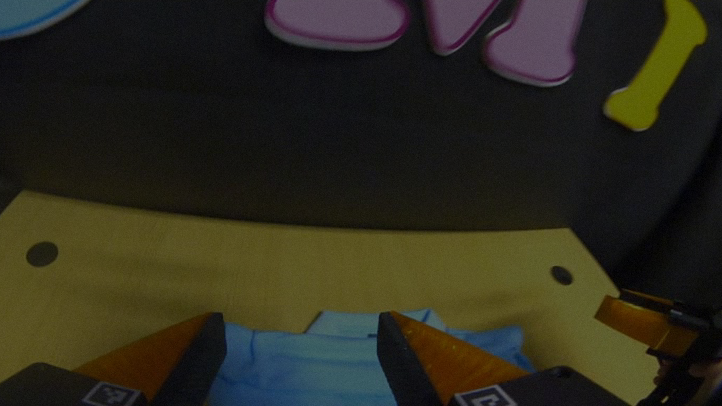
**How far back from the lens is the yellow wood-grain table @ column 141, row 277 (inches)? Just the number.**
14.5

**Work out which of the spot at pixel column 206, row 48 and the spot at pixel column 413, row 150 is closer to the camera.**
spot at pixel column 206, row 48

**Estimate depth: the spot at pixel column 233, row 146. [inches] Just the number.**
12.8

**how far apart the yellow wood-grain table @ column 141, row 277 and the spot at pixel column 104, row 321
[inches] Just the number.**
3.6

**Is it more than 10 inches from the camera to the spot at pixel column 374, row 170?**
yep

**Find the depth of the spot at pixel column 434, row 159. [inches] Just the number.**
15.9

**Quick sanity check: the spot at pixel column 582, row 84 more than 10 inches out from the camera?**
yep

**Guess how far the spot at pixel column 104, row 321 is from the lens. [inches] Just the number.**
11.7

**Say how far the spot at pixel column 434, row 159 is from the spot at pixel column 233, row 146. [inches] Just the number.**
9.3

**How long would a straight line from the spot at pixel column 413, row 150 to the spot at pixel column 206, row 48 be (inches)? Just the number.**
10.1

